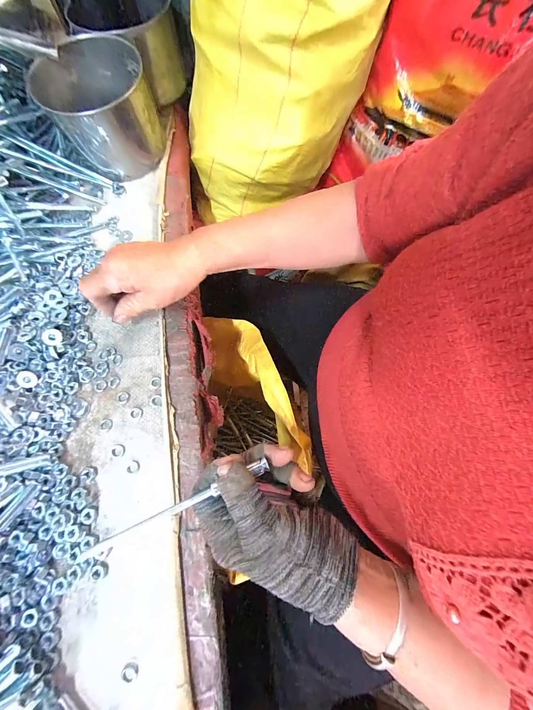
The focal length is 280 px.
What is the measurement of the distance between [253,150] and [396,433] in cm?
42.0

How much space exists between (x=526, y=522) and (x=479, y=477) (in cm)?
2.5

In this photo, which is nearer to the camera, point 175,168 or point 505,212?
point 505,212

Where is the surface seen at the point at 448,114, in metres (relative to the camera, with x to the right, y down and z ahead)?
(0.230, -0.303, 0.351)

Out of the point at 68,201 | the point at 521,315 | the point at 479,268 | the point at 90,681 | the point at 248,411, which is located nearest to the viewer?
the point at 521,315

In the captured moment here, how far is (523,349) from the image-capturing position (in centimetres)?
14.6

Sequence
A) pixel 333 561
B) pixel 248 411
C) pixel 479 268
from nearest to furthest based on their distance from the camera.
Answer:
pixel 479 268 < pixel 333 561 < pixel 248 411

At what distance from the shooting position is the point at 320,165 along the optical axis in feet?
1.498

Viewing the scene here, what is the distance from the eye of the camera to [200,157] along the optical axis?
1.431 feet

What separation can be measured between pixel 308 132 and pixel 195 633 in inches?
22.81

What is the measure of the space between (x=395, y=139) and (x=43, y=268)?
1.670ft

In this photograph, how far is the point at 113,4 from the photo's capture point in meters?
0.355

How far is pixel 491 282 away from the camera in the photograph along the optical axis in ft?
0.534

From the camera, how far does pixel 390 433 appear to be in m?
0.219

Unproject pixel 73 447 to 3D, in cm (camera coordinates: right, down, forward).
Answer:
(-20.6, 9.9, 29.6)

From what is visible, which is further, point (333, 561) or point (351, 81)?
point (351, 81)

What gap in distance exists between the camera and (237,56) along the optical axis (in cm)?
33.3

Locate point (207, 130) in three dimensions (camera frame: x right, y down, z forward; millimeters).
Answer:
(-86, -330, 409)

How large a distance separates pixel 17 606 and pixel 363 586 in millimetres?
291

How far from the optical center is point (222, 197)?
464 millimetres

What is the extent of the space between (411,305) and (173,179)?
1.229 ft

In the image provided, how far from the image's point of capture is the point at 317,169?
45.9 cm

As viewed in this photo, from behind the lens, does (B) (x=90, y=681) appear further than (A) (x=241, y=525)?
Yes
